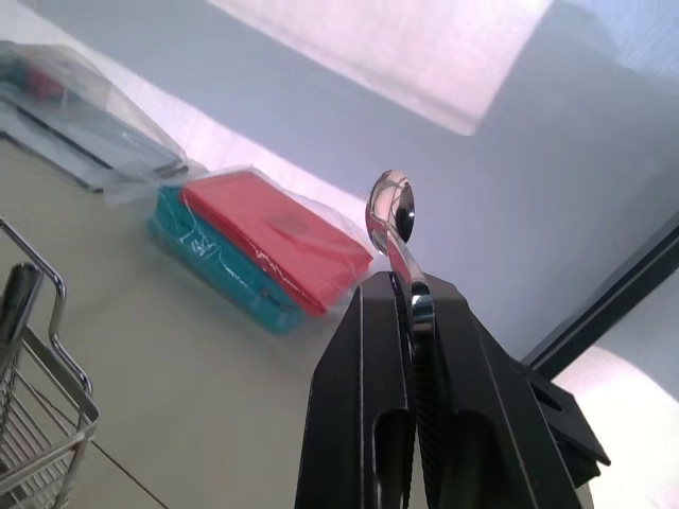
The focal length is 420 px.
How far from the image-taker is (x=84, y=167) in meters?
0.562

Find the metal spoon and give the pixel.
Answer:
[396, 228]

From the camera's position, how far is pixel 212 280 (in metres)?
0.488

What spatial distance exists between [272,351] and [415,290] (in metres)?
0.404

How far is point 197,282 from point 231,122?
39.3cm

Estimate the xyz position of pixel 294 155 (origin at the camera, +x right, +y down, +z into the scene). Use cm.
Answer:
(-7.3, -18.1, 75.8)

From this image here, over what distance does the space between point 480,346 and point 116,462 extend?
31.8 cm

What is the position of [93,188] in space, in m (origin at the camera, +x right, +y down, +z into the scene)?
(-0.316, -0.088, 0.543)

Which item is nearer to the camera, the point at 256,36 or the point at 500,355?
the point at 500,355

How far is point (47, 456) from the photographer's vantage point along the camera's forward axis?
17.1 centimetres

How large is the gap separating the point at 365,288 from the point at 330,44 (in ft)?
2.307

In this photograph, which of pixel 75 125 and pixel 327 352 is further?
pixel 75 125

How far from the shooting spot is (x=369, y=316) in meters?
0.076

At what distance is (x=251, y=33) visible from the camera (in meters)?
0.712

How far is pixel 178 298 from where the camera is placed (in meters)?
0.457

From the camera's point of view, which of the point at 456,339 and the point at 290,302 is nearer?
the point at 456,339

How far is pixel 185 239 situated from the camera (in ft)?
1.574

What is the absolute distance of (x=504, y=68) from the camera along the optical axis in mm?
641
